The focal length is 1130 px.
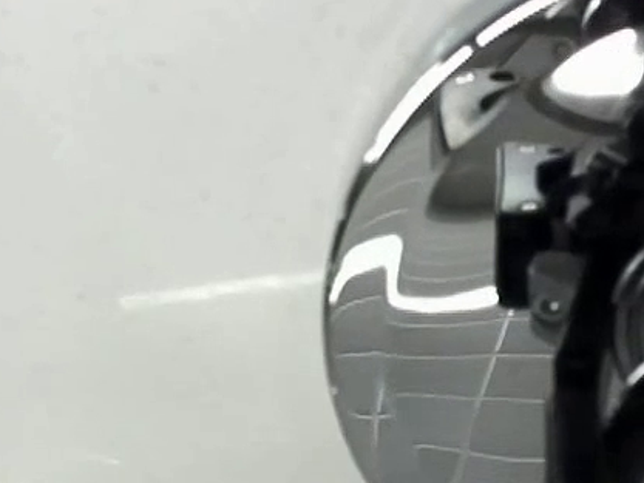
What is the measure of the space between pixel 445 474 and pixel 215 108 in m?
0.068

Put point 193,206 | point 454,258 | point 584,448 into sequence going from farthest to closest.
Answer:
point 193,206, point 454,258, point 584,448

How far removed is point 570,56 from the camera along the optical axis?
151mm

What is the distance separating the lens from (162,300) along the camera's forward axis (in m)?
0.204

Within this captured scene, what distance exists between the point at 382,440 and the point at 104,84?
71 millimetres

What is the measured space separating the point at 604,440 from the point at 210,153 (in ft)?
0.277

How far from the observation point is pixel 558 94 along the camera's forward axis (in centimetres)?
15.4

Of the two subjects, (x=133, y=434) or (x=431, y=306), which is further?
(x=133, y=434)

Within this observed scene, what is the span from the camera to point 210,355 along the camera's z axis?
0.677ft

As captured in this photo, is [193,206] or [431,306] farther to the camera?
[193,206]

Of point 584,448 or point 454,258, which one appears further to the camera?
point 454,258

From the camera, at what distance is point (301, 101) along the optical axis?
18.2 centimetres

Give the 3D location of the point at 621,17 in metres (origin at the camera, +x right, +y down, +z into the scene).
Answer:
(0.039, -0.029, 0.148)

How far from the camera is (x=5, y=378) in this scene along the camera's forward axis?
0.721 feet

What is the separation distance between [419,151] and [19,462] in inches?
4.35

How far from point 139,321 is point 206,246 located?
0.81 inches

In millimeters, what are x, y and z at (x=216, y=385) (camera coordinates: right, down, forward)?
(-18, 26, 209)

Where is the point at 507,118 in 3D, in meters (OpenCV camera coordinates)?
(0.026, -0.017, 0.157)

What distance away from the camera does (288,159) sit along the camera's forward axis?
0.613 feet

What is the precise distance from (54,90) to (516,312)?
0.267 ft

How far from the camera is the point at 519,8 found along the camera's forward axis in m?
0.152

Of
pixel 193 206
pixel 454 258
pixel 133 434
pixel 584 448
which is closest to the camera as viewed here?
pixel 584 448

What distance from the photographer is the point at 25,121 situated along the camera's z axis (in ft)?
0.644
